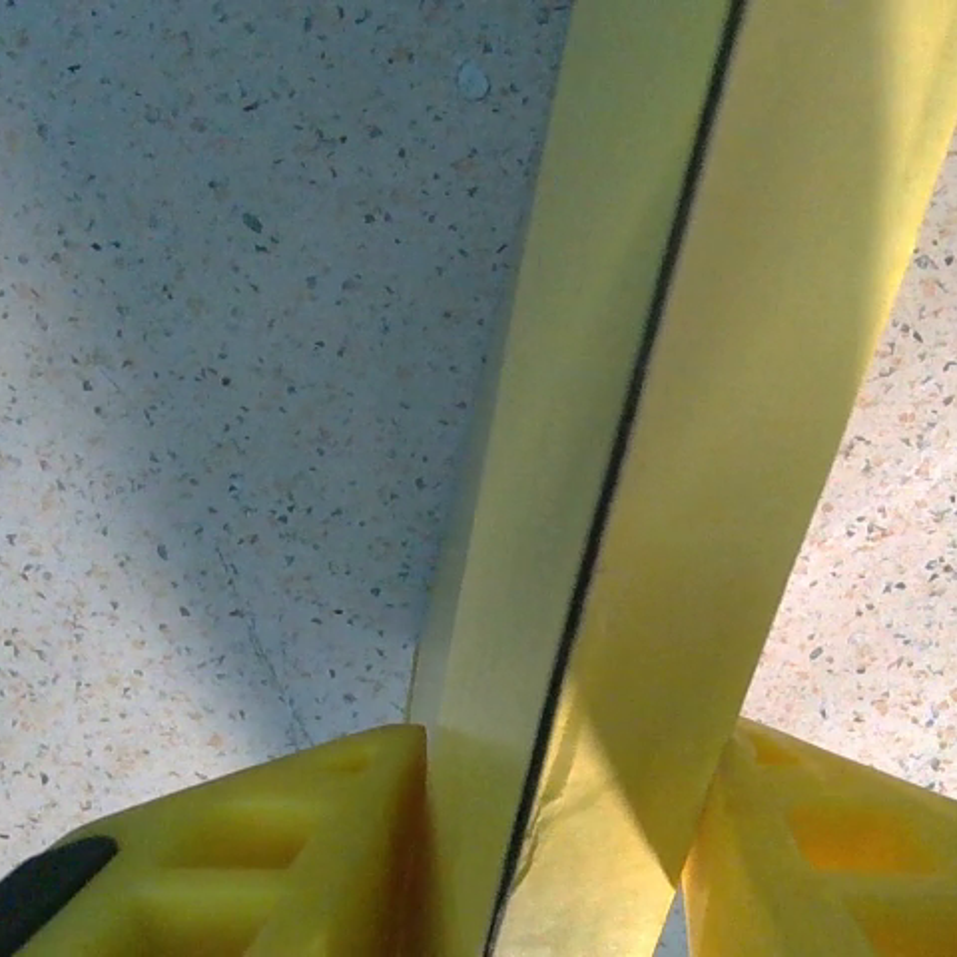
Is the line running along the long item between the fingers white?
No, it's black.
Should the TCP slide left or right to align with the point at (778, 300)?
Right.
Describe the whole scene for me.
Two yellow gripper fingers reach in from the bottom of the view, on either side of a long yellow item with a dark line running along its length. Beneath it is a pale speckled surface. Part of the scene is in shadow, while other areas are brightly lit.
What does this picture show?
It shows a gripper with a long yellow item between its fingers, above a pale surface with dark and tan flecks.
Up-down offset from the TCP line to the point at (778, 300), per the wrist camera, in centimeters?
Up 5.9 centimeters.
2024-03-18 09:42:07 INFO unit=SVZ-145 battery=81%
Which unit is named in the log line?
SVZ-145
